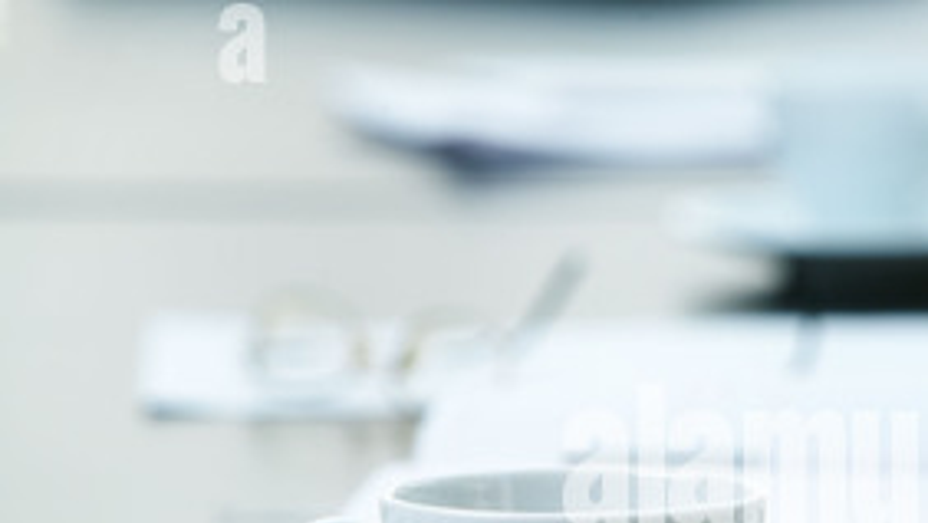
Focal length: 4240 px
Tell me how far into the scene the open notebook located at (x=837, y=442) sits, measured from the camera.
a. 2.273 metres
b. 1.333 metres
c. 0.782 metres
b
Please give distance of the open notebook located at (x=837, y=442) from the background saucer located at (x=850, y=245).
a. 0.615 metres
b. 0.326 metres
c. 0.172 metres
a
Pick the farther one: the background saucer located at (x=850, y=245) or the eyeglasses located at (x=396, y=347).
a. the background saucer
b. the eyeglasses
a
